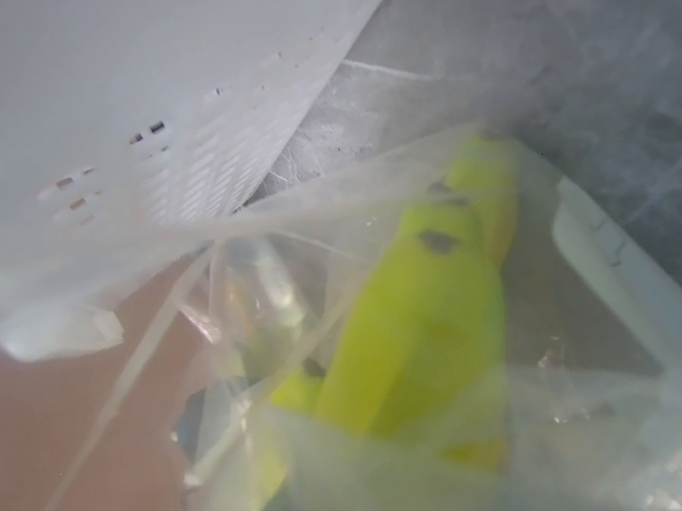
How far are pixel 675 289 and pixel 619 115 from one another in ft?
0.135

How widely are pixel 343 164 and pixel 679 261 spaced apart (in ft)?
0.422

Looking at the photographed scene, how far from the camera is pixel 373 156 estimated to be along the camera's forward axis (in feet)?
0.492

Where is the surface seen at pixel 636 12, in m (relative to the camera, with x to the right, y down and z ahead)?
(0.058, -0.044, 0.064)

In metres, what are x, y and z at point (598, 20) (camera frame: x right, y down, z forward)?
(0.054, -0.046, 0.070)

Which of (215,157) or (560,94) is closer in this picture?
(560,94)

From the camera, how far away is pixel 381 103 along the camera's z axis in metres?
0.133

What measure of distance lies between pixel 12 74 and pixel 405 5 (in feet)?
0.312

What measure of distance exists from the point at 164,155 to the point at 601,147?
0.101 metres

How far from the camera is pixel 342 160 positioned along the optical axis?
0.169 m

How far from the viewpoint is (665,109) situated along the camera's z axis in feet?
0.217

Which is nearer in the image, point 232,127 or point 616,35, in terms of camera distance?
point 616,35

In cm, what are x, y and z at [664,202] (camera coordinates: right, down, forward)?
(7.2, -1.1, 7.2)

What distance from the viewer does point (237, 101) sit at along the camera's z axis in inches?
3.83

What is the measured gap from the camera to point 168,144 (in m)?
0.089

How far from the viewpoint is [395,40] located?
0.382ft

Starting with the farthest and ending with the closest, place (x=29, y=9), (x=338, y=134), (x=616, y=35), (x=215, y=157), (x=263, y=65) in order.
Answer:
(x=338, y=134) > (x=215, y=157) > (x=263, y=65) > (x=616, y=35) > (x=29, y=9)

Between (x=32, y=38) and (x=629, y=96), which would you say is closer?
(x=32, y=38)

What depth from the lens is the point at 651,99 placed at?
0.067 m

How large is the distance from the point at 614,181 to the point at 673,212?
14mm

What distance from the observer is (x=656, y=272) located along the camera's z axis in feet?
0.256

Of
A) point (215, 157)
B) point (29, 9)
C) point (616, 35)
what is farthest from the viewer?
point (215, 157)

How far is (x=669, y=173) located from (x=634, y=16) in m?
0.031
